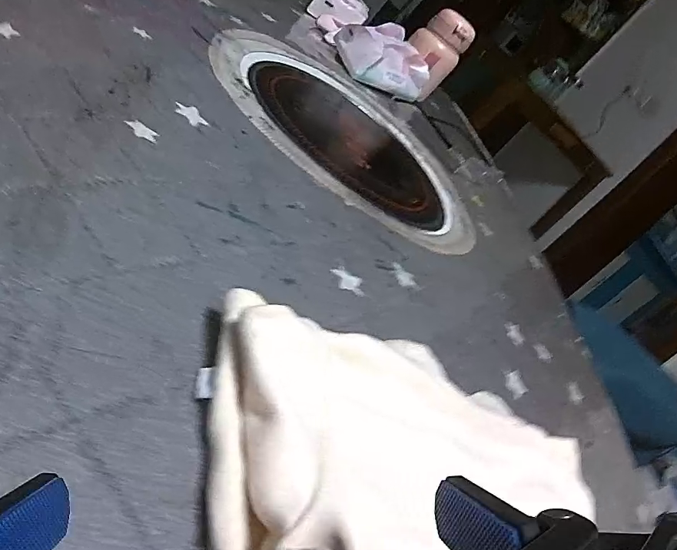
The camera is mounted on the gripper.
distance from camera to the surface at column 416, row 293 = 395 millimeters
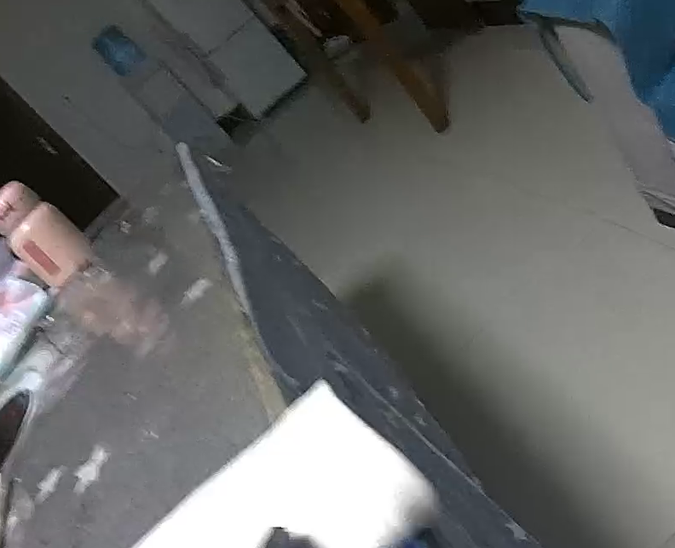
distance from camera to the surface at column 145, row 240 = 572 millimeters
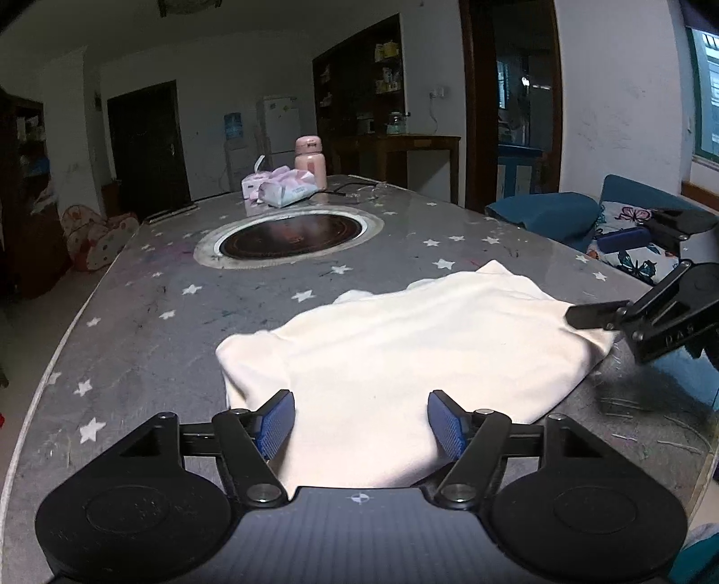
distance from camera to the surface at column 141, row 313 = 320 millimeters
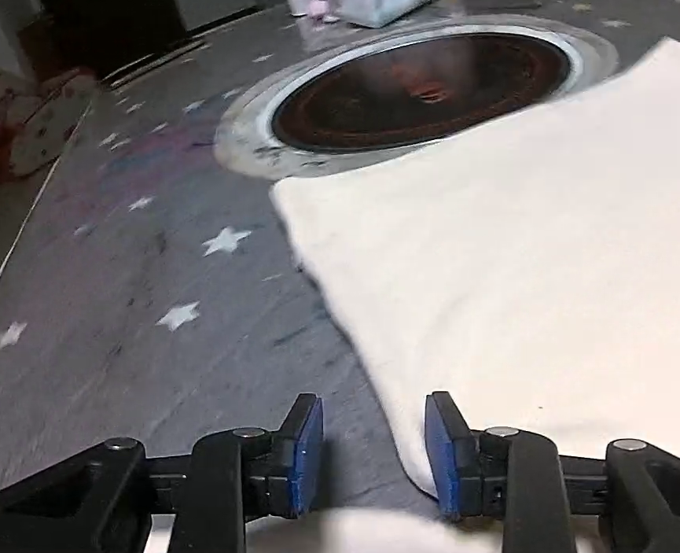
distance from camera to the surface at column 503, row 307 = 196 millimeters
